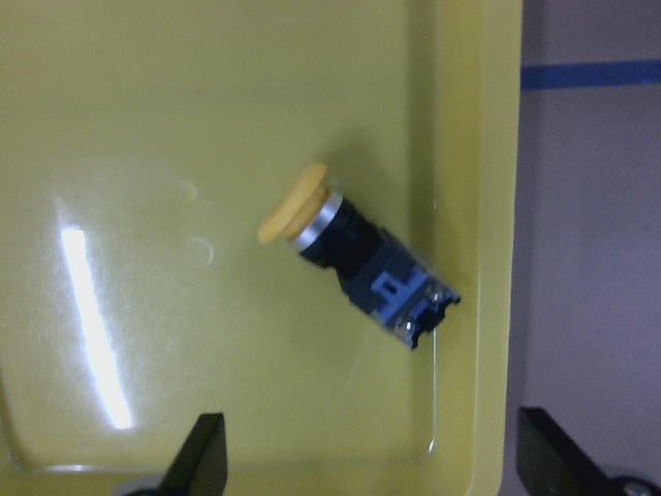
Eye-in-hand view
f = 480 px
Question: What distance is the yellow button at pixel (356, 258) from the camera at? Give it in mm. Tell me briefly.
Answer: Along the camera's viewing axis, the yellow button at pixel (356, 258) is 178 mm out.

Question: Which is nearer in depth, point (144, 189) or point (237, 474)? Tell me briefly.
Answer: For point (144, 189) versus point (237, 474), closer to the camera is point (144, 189).

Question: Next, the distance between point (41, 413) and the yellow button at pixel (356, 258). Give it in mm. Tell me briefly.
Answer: Straight-line distance, point (41, 413) to the yellow button at pixel (356, 258): 179 mm.

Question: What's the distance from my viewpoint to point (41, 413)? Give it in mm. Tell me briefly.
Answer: The z-distance from the camera to point (41, 413) is 234 mm.

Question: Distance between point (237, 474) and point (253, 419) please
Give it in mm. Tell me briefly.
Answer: The distance from point (237, 474) to point (253, 419) is 31 mm.

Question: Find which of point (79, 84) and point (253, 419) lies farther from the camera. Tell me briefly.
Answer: Between point (253, 419) and point (79, 84), the one that lies farther from the camera is point (253, 419).

